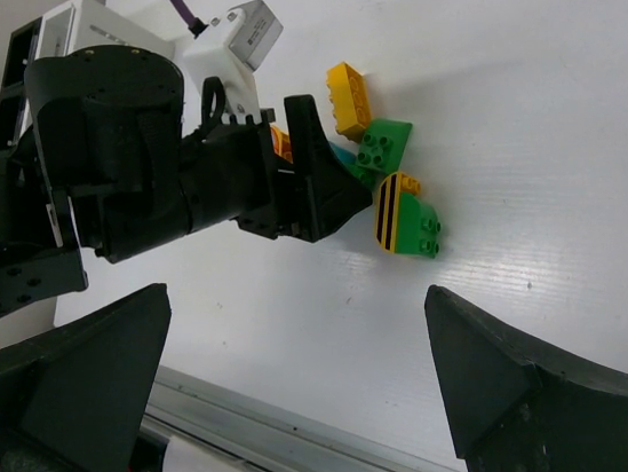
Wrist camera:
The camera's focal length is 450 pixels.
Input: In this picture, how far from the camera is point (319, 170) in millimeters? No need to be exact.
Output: 310 mm
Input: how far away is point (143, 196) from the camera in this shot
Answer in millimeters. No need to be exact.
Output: 240 mm
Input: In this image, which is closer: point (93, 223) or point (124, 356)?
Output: point (124, 356)
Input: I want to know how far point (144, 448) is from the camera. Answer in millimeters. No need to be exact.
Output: 513 mm
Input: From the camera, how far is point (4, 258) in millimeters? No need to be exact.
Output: 213 mm
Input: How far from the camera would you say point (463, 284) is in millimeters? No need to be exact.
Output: 331 mm
